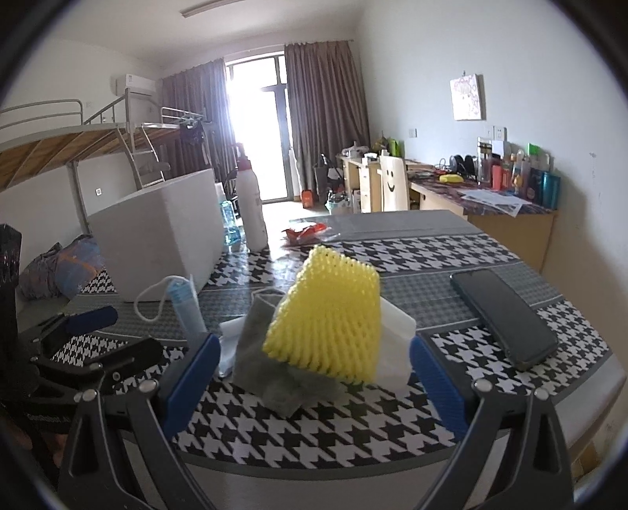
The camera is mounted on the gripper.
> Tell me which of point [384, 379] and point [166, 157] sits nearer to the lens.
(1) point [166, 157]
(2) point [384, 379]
(2) point [384, 379]
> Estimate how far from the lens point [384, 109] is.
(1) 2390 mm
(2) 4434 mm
(1) 2390 mm
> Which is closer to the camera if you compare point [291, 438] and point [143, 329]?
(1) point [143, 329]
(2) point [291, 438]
(2) point [291, 438]
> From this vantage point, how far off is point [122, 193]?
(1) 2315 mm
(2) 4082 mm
(1) 2315 mm
